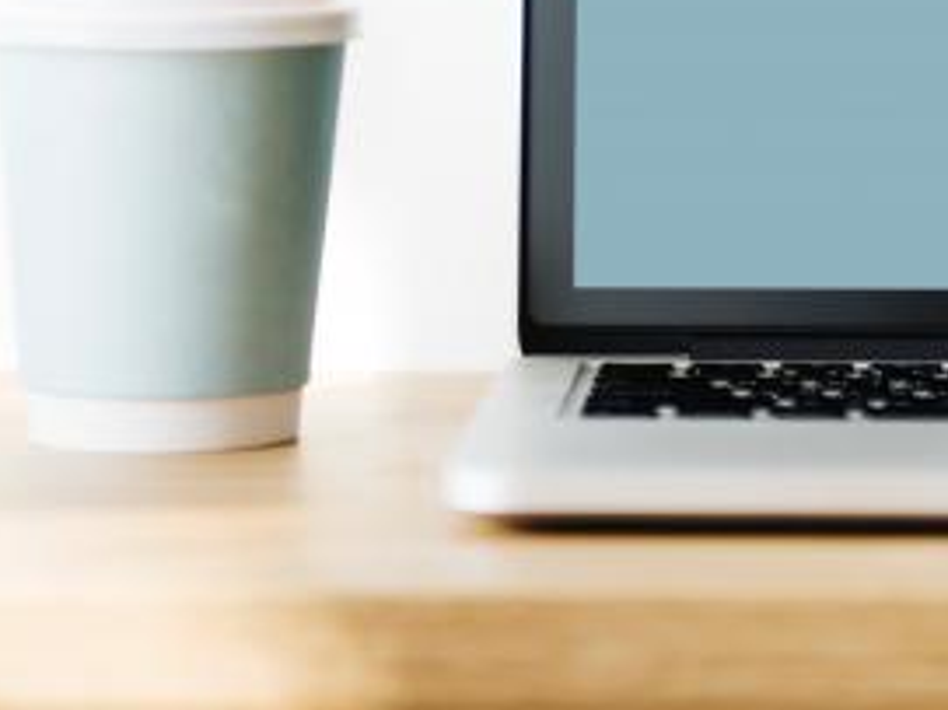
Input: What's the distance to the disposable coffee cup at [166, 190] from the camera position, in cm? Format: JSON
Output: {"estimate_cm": 79.2}
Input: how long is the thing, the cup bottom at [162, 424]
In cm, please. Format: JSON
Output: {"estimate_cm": 6.1}
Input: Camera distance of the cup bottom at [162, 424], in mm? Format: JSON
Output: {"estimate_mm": 800}
